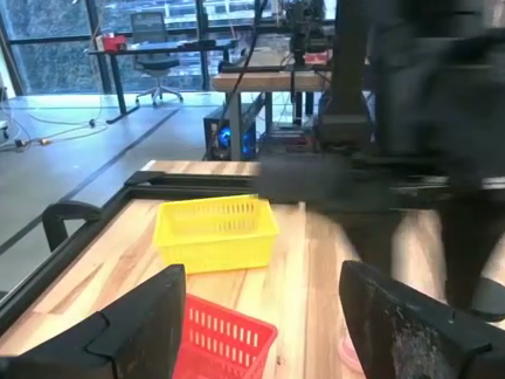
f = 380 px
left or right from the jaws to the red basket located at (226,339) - left
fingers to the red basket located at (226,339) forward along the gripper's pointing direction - 19 cm
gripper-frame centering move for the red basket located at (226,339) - 2 cm left and 17 cm down
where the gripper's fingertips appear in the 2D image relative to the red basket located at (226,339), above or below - above
